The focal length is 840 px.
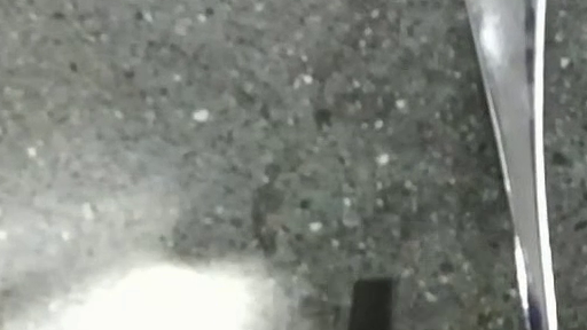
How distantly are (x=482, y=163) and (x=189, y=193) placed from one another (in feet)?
0.200

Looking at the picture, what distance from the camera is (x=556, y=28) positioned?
0.581 feet

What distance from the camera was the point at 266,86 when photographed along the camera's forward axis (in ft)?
0.583

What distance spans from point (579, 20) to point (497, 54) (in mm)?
20

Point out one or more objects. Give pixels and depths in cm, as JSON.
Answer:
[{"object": "silver fork", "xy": [527, 182], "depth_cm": 17.4}]

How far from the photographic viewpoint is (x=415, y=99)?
17.7cm

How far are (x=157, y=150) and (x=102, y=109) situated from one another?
0.54 inches

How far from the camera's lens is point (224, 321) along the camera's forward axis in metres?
0.173

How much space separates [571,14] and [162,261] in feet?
0.330

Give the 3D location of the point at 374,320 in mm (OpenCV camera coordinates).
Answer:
(14, 26, 140)

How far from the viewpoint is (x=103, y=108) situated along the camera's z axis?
0.178m

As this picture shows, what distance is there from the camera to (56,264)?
0.574ft

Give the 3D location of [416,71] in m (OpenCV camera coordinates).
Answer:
(0.026, -0.020, 0.177)

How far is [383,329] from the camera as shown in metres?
0.137

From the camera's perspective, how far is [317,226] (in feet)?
0.574
